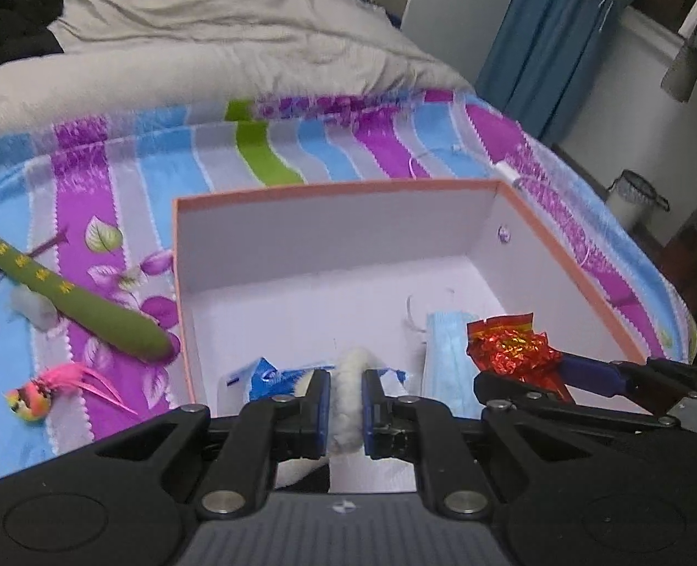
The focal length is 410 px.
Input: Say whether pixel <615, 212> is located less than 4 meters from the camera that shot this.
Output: yes
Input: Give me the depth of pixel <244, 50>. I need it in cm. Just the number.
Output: 60.6
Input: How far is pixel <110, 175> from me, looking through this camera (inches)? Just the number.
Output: 17.8
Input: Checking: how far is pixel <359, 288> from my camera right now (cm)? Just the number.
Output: 43.3
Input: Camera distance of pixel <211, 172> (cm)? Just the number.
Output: 50.0
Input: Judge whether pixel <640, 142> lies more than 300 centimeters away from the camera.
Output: no
